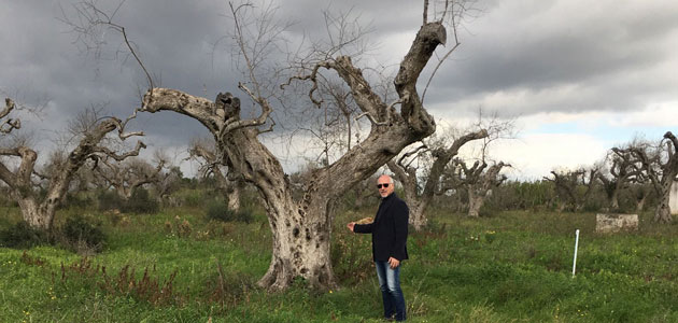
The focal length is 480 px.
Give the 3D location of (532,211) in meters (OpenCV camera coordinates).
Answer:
(14.64, 3.79, 36.72)

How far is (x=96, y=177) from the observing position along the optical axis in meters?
33.5

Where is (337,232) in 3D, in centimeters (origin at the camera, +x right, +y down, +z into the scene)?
(-5, 238, 1636)

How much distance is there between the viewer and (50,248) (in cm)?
1423

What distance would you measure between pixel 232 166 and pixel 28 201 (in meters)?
10.6

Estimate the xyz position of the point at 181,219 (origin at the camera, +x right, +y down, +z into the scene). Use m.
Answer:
(-7.46, 2.72, 22.92)

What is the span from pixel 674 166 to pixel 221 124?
24753 millimetres

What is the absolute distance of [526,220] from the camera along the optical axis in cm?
2798

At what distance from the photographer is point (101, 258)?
12.8 meters

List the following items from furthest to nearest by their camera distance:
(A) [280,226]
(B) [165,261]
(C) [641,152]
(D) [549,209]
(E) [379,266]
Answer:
(D) [549,209] → (C) [641,152] → (B) [165,261] → (A) [280,226] → (E) [379,266]

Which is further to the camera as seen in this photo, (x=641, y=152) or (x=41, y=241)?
(x=641, y=152)

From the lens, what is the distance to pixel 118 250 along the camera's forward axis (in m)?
14.8

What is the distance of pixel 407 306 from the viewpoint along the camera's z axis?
8.02 m

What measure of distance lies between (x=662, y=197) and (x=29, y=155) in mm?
29386

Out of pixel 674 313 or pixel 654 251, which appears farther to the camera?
pixel 654 251

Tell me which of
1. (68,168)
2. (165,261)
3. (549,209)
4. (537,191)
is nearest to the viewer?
(165,261)

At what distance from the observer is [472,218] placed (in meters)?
29.8

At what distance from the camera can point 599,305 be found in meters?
8.86

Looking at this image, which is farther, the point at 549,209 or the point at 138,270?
the point at 549,209

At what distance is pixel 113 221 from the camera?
20766mm

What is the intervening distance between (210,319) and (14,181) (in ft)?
48.7

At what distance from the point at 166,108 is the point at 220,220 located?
14.0 metres

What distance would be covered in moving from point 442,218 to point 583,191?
29489mm
